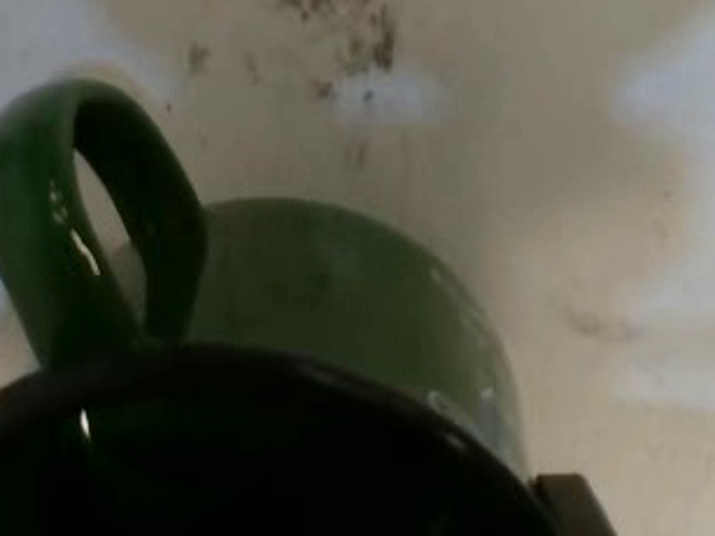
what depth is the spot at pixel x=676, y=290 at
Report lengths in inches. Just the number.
9.4
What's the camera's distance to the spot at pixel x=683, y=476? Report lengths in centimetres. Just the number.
24.9
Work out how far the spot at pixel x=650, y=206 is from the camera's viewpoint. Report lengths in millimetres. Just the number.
236
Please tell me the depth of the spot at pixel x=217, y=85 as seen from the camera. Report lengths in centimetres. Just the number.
23.6
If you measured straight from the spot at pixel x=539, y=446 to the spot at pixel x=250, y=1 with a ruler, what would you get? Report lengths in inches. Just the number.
3.6
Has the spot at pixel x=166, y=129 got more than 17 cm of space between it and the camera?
yes
